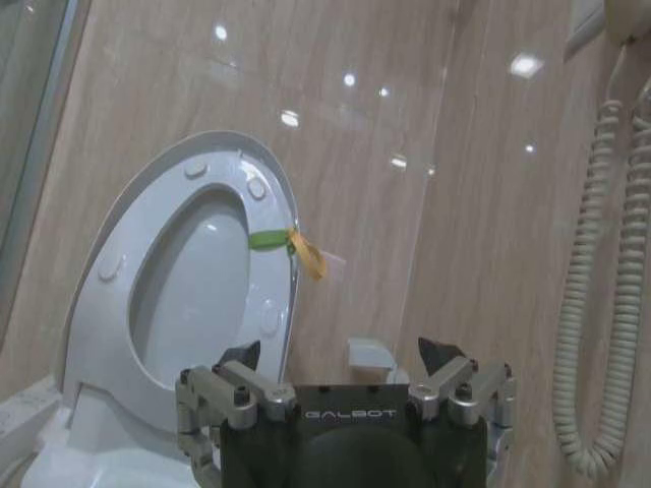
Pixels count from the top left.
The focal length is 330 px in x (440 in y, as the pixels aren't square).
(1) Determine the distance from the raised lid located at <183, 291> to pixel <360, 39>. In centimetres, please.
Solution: 75 cm
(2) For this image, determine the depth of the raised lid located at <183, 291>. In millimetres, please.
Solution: 655 mm
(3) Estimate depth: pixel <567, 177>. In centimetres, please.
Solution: 42 cm
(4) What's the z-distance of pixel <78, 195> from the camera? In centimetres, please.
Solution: 94 cm
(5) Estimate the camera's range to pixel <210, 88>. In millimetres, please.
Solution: 963 mm
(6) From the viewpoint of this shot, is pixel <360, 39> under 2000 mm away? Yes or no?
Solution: yes
